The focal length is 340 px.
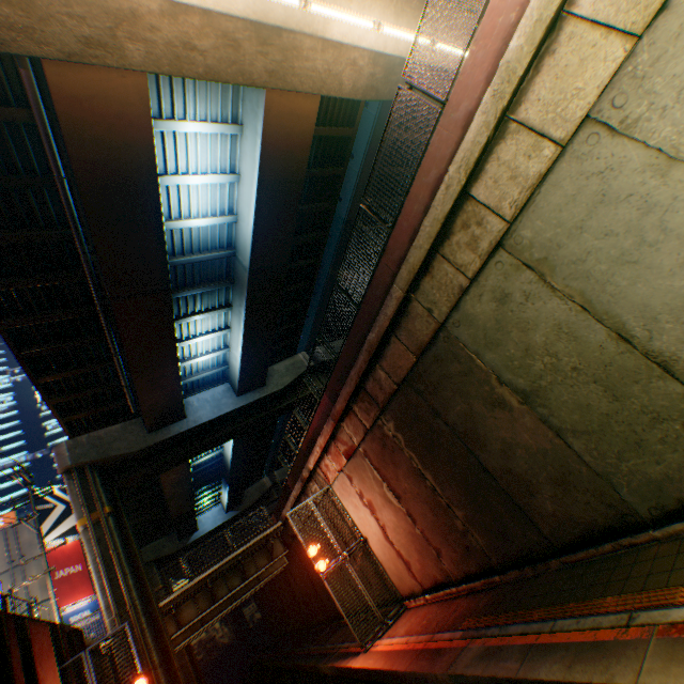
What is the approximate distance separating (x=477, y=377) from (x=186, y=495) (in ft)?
102

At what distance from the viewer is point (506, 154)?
212 inches

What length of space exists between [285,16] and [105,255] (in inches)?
340

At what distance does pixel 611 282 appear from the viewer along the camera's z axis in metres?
4.86

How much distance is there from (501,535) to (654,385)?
496cm

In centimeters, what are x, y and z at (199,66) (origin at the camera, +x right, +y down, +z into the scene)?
(-352, -678, 843)

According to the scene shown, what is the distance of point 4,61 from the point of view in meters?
8.20

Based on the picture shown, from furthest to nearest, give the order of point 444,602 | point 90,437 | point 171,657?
point 90,437 > point 171,657 > point 444,602

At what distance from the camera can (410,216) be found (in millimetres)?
7371

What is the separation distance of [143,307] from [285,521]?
1503 centimetres

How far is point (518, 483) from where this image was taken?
708cm

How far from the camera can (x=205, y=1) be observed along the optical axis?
7.20 meters

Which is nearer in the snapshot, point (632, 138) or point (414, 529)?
point (632, 138)

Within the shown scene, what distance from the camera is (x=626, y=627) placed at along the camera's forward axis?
4.25 m

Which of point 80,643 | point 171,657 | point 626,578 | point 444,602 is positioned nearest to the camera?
point 626,578

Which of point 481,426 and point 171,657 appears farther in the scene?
point 171,657

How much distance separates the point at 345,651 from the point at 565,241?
15.3 m

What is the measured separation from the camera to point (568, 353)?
5.59m

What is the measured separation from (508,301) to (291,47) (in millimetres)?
9082

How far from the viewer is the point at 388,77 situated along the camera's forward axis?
39.7ft

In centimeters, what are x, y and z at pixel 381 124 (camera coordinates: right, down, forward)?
(192, -1069, 1681)

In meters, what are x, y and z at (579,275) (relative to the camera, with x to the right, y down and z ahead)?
(3.57, -1.00, 5.13)
